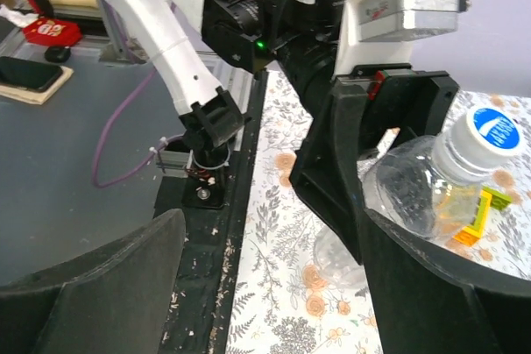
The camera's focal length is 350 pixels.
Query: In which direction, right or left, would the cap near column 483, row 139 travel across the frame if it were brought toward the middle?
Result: left
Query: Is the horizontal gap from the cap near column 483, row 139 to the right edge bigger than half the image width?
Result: no
